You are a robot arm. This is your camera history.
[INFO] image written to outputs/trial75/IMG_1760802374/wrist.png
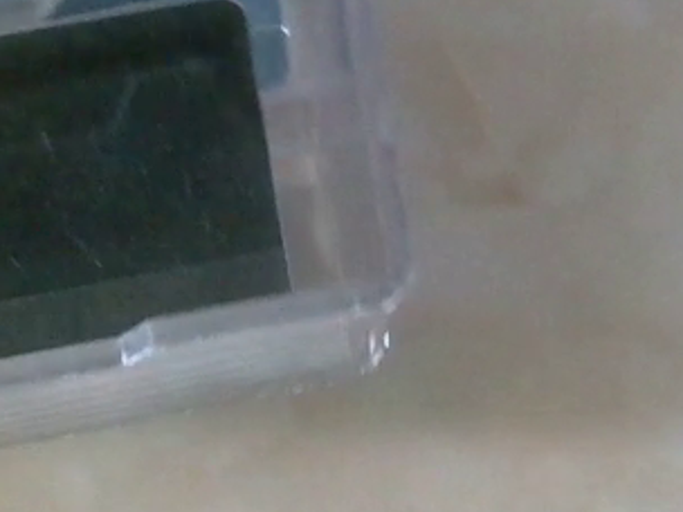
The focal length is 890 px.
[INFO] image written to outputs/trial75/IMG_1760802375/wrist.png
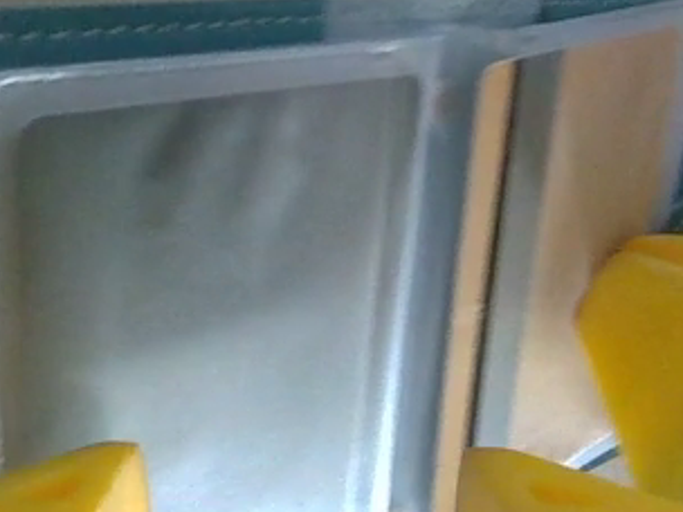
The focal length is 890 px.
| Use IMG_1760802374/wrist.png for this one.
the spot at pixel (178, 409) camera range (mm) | 125 |
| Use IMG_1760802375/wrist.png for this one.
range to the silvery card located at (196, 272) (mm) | 99 |
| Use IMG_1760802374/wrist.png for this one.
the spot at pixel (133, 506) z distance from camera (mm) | 125 |
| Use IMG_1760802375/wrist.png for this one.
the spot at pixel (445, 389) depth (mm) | 136 |
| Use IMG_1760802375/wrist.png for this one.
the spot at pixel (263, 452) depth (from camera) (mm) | 116 |
